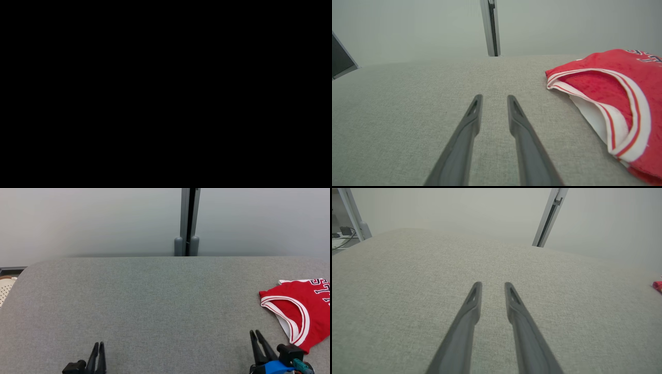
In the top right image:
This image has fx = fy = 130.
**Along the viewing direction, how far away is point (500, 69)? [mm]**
about 316 millimeters

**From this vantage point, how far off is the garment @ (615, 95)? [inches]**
about 6.1 inches

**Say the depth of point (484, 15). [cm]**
about 60.2 centimeters

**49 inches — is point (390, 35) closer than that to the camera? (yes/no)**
yes

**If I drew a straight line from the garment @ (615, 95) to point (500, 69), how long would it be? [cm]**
about 22.2 centimeters

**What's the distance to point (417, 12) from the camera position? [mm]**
about 630 millimeters

